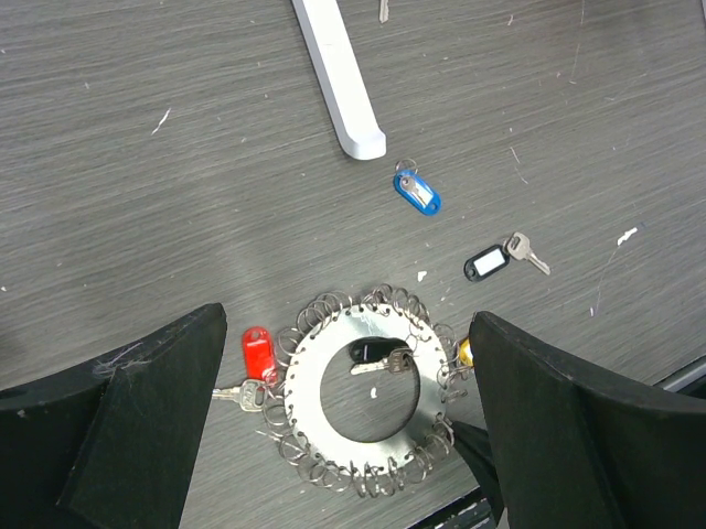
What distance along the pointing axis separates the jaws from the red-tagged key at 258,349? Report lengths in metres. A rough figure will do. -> Looks like 0.08 meters.
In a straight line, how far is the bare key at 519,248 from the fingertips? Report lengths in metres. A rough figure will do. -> It measures 0.30 meters.
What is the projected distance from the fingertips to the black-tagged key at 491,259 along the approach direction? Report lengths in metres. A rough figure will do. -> Something like 0.17 meters.
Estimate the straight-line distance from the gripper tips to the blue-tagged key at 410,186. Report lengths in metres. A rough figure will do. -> The fingertips are 0.24 meters from the blue-tagged key at 410,186.
